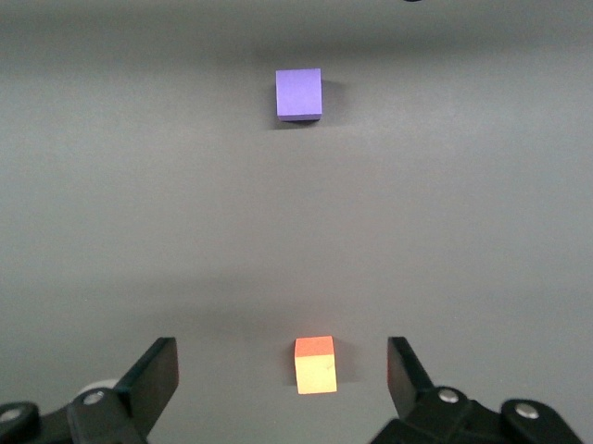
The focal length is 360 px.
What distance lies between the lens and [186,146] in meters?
0.556

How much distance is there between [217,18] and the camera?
527mm

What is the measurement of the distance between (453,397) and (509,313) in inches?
22.48

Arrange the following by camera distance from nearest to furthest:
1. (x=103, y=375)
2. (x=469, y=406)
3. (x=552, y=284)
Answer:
(x=469, y=406), (x=552, y=284), (x=103, y=375)

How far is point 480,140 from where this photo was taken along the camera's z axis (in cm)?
54.1

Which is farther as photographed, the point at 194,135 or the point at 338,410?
the point at 338,410

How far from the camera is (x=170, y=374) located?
0.147 metres

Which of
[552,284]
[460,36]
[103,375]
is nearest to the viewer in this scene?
[460,36]

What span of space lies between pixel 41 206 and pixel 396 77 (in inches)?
23.48

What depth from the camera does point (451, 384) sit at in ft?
1.970

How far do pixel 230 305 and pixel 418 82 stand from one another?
1.498 ft

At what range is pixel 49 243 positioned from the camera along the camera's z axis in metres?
0.586

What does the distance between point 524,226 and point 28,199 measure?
795mm

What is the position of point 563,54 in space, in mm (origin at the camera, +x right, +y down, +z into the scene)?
(387, -248, 520)

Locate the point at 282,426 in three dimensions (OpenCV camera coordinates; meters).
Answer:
(-0.029, 0.356, 0.622)

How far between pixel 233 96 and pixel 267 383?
47.4cm

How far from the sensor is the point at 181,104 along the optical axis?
0.547 meters

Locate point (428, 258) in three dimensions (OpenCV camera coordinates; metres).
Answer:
(0.206, 0.056, 0.570)

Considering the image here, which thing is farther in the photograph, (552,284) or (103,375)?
(103,375)

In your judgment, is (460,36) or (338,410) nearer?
(460,36)

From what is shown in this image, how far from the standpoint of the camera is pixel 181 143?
555 millimetres

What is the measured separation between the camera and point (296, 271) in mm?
580

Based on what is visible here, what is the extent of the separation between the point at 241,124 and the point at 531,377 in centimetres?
63.2
